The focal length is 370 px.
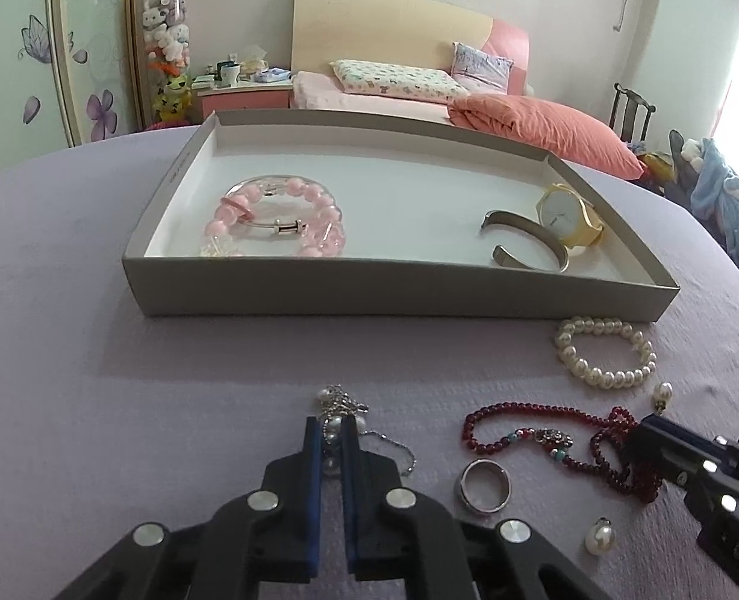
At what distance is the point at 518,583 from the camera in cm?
4.6

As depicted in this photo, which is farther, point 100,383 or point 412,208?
point 412,208

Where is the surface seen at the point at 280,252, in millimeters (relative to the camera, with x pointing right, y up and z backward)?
(-46, 25, -188)

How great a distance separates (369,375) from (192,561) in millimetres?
103

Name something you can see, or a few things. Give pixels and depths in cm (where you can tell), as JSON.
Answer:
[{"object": "purple tabletop", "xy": [31, 367], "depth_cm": 11.6}, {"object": "silver chain", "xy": [341, 406]}, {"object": "gray box", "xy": [392, 295], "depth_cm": 15.9}, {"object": "pink bead bracelet", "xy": [284, 216]}, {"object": "silver cuff", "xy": [531, 241], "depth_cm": 24.6}]

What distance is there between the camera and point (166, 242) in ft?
0.57

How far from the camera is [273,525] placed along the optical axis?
64 mm

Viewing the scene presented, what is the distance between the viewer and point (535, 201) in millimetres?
300

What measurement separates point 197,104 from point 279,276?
1.92 m

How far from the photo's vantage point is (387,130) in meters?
0.30

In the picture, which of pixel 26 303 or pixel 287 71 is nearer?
pixel 26 303

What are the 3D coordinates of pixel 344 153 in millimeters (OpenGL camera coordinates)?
(-18, 124, -295)

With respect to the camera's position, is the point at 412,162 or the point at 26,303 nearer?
the point at 26,303

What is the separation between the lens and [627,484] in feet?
0.41

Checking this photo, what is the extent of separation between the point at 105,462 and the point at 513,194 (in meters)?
0.34

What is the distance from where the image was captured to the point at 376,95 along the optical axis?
157.3 centimetres

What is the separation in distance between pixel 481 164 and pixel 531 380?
0.24 m

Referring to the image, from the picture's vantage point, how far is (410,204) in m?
0.25
